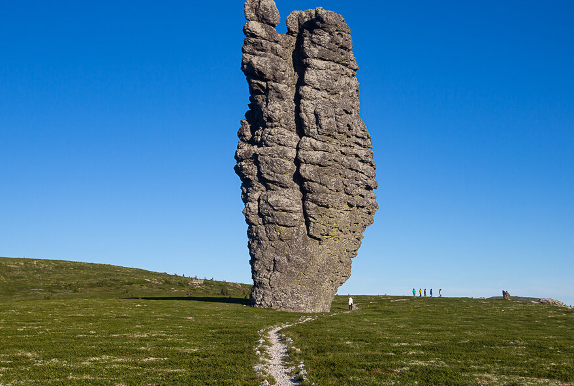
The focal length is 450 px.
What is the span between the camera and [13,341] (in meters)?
29.5

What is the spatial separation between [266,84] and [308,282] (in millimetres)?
28071

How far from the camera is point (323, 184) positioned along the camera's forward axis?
203 feet

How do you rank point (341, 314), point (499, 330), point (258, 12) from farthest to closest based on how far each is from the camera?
point (258, 12), point (341, 314), point (499, 330)

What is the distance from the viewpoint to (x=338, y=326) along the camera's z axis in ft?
136

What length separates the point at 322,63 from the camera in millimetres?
64188

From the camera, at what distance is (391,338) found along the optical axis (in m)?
33.2

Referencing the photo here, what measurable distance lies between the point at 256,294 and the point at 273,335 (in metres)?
23.4

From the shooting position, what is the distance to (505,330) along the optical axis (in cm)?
3953

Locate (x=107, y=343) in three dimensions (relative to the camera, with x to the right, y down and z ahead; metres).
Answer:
(-11.69, 9.79, 29.66)

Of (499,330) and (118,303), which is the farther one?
(118,303)

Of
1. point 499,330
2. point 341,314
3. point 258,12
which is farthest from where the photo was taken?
point 258,12

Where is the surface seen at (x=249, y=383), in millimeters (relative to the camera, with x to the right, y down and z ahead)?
(-1641, 8506, 19941)

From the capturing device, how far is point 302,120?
63119 millimetres

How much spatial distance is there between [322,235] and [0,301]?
4831cm

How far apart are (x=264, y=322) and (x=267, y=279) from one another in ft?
47.4

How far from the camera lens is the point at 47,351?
86.3ft

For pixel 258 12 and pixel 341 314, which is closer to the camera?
pixel 341 314

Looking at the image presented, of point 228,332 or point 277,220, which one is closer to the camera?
point 228,332

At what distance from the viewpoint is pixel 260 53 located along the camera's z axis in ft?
210

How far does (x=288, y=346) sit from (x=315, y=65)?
43986 millimetres

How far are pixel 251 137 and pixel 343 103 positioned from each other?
14.2m

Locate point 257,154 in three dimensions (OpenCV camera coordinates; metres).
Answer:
(-4.01, -5.33, 62.92)
